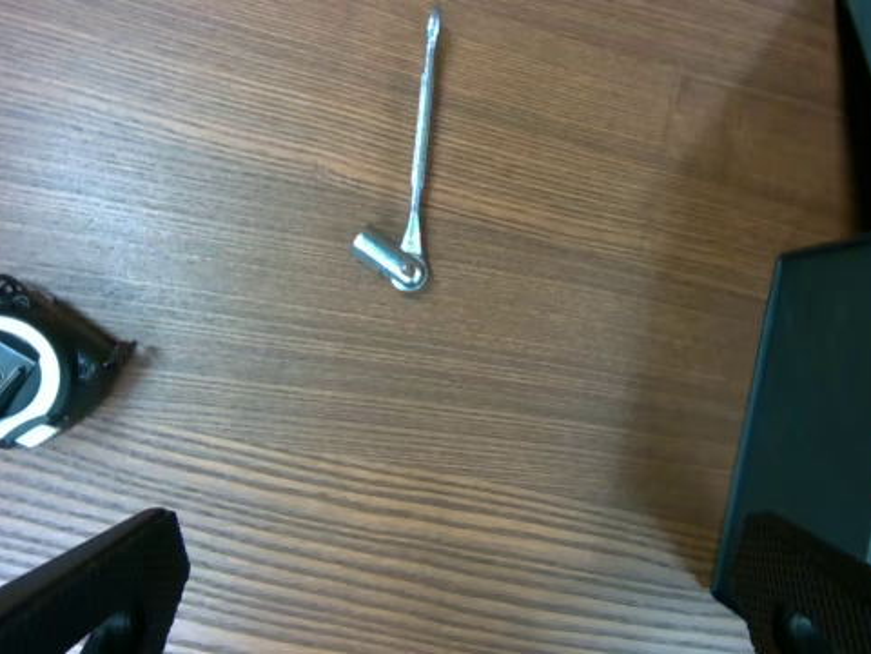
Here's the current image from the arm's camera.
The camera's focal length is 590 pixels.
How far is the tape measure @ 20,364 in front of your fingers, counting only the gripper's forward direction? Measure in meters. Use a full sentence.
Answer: In the gripper's forward direction, the gap from the tips to the tape measure @ 20,364 measures 0.11 m.
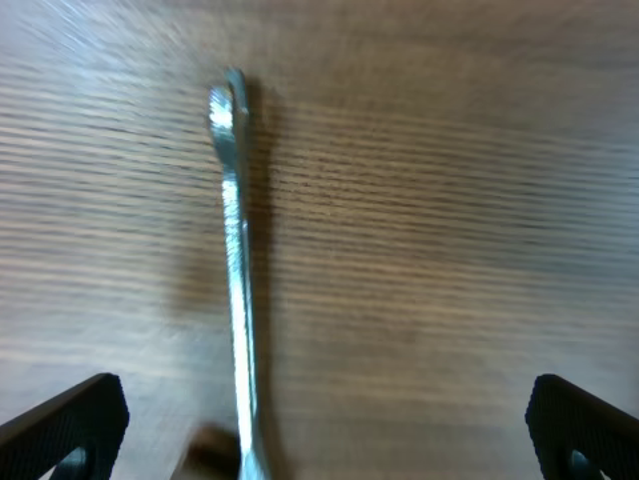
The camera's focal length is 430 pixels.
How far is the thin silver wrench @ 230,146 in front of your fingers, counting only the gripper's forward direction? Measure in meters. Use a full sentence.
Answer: In the gripper's forward direction, the gap from the tips to the thin silver wrench @ 230,146 measures 0.02 m.
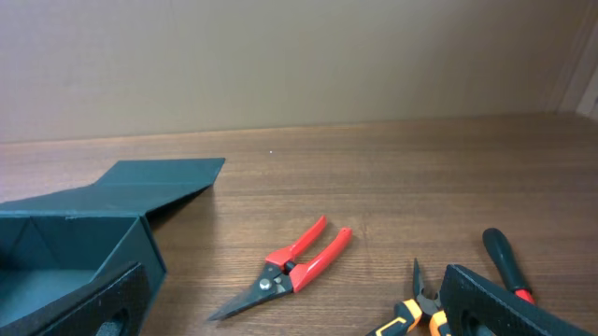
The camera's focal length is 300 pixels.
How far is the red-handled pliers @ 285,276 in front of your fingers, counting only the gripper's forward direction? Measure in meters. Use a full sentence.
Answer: In the gripper's forward direction, the gap from the tips to the red-handled pliers @ 285,276 measures 0.15 m.
